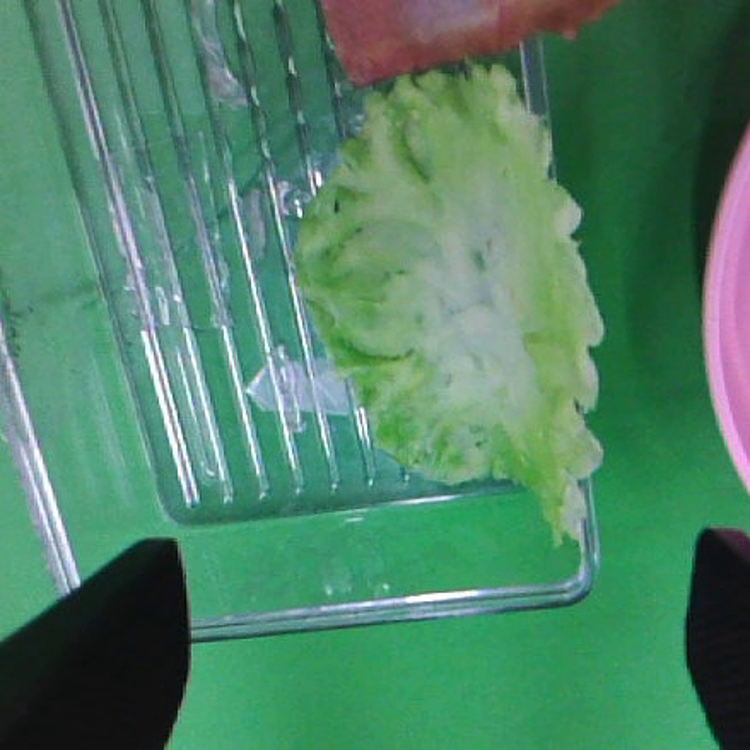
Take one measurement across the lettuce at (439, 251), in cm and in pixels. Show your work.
Actual size ≈ 10.9 cm
Edges: (405, 77), (484, 475)
Apparent size = √((484 − 405)² + (475 − 77)²) = 406 px
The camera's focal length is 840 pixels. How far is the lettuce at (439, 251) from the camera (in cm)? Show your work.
Distance from the camera = focal length × actual size ÷ apparent size = 840 × 10.9 ÷ 406 = 22.6 cm
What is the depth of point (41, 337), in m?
0.242
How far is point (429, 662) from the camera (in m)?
0.265
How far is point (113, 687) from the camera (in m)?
0.096
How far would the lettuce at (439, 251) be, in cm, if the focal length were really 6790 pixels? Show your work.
Distance from the camera = focal length × actual size ÷ apparent size = 6790 × 10.9 ÷ 406 = 182.3 cm
